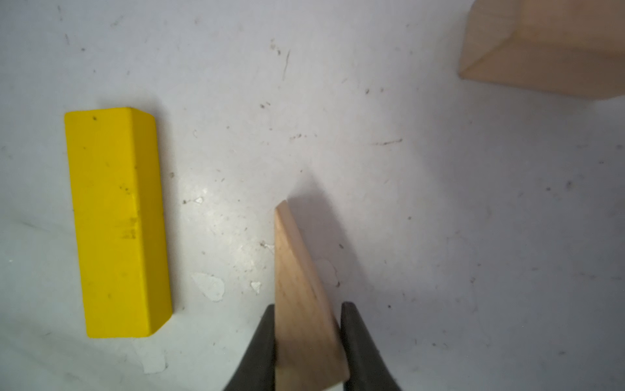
From this vantage point, how far off is the spot at pixel column 495, row 301?
The spot at pixel column 495, row 301 sits about 0.100 m away.
Which is the closer of the two, the spot at pixel column 262, row 203 or the spot at pixel column 337, row 342?
The spot at pixel column 337, row 342 is nearer the lens.
the spot at pixel column 563, row 327 further than 0.04 m from cam
yes
